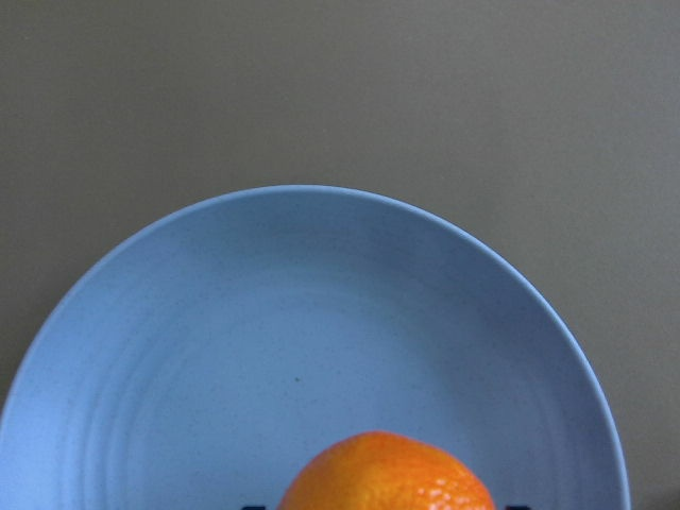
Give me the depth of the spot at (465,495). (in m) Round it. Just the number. 0.13
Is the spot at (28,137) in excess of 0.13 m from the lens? Yes
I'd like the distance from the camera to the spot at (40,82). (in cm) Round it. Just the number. 23
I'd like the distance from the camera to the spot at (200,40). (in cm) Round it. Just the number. 22
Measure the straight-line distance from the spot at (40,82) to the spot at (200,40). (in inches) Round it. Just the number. 3
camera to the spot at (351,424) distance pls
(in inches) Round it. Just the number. 8
